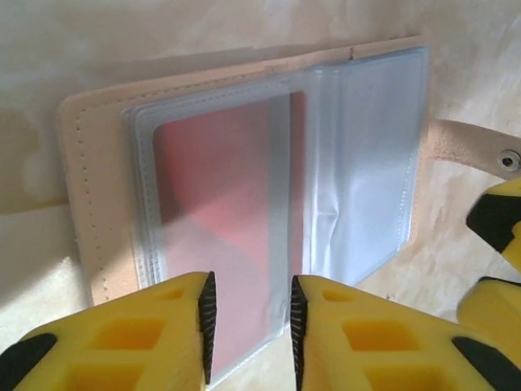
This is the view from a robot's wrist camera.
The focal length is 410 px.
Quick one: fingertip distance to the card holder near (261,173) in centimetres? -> 4.3 cm
